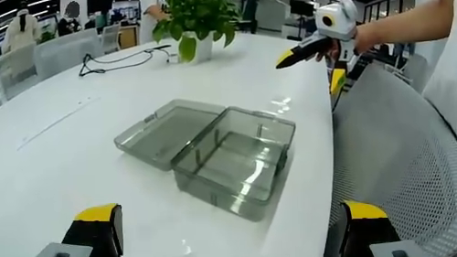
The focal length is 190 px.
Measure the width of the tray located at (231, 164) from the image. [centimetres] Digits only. 12.5
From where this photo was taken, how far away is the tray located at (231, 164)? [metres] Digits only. 0.272
